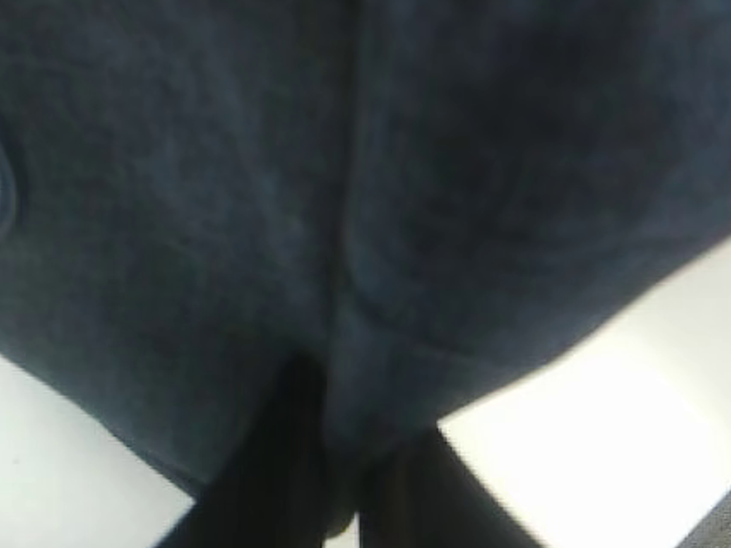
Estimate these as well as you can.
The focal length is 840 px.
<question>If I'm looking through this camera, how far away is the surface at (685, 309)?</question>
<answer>Maybe 0.236 m.</answer>
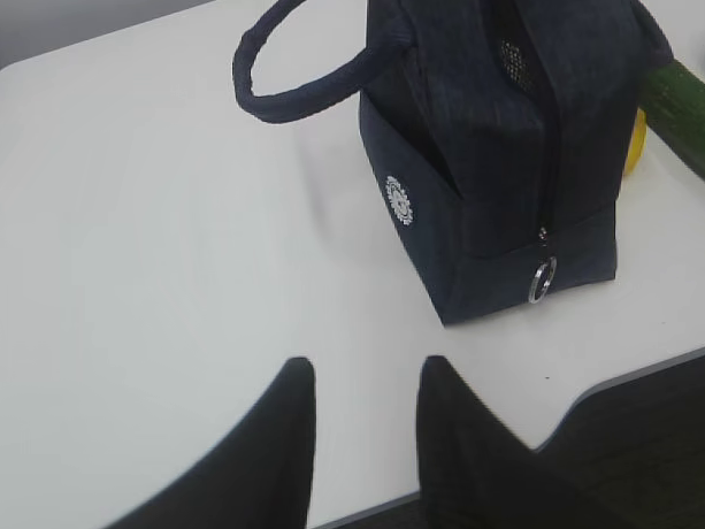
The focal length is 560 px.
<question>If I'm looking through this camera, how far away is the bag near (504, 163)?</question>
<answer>Maybe 0.276 m.</answer>
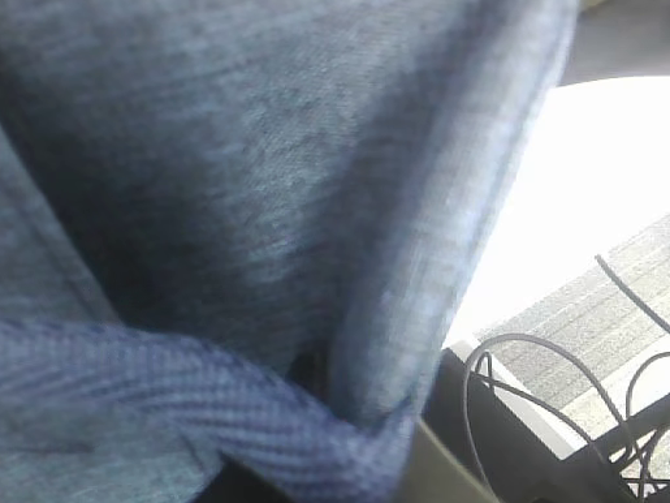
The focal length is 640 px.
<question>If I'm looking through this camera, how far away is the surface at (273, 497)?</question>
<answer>Maybe 0.075 m.</answer>
